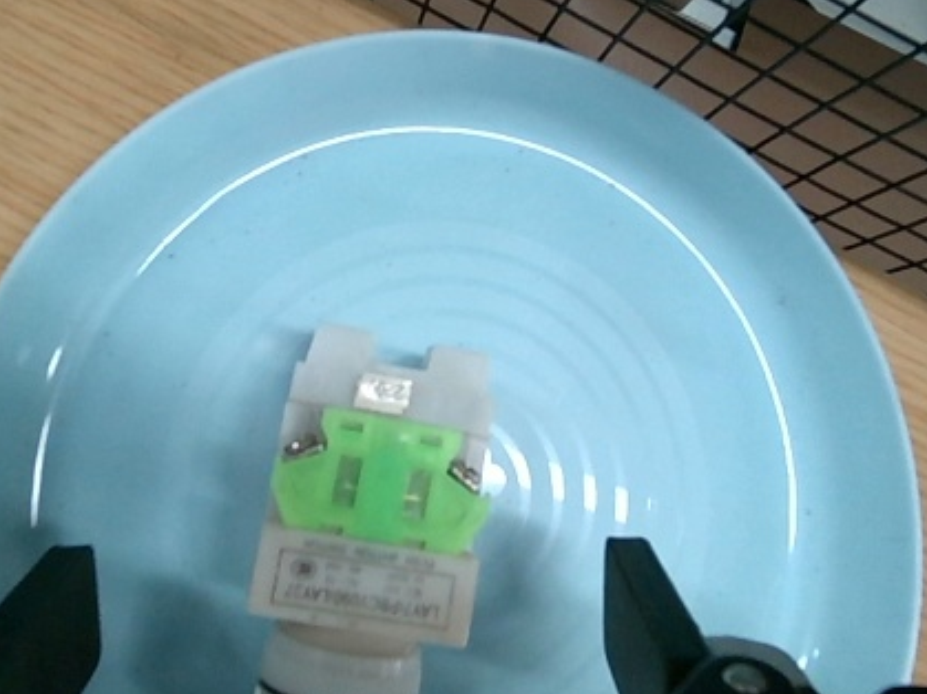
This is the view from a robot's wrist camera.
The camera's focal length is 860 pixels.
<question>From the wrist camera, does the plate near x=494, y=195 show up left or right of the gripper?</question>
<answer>right</answer>
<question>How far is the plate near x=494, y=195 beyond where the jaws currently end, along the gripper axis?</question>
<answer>Approx. 2.9 centimetres.</answer>
